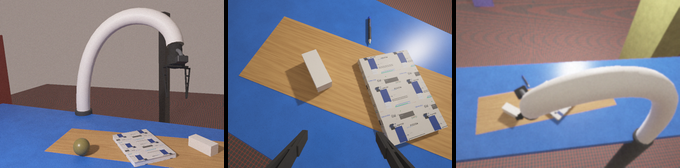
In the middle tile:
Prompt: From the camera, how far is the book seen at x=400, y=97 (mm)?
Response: 278

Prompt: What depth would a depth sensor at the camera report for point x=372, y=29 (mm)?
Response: 364

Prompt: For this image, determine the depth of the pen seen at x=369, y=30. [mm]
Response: 350

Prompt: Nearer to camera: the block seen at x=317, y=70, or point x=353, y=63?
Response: block seen at x=317, y=70

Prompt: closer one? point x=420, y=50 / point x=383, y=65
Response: point x=383, y=65

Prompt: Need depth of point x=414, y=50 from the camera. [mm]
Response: 351

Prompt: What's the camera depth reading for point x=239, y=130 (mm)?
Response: 239

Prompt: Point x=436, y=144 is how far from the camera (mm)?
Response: 264

